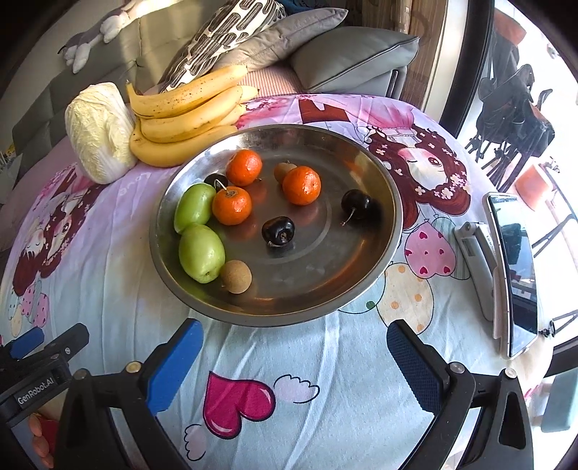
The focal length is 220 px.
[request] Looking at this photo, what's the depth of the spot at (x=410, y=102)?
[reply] Estimated at 18.6 inches.
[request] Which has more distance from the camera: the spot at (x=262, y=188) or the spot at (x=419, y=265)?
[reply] The spot at (x=262, y=188), I'd say.
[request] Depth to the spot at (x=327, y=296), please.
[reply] Close to 6.1 inches.
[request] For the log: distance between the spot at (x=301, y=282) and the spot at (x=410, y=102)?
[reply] Around 25.7 inches.
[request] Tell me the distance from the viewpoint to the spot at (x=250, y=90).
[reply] Around 10.8 inches.
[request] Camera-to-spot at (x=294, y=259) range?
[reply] 7.3 inches from the camera.
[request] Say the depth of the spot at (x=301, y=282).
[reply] It's about 6.9 inches away.
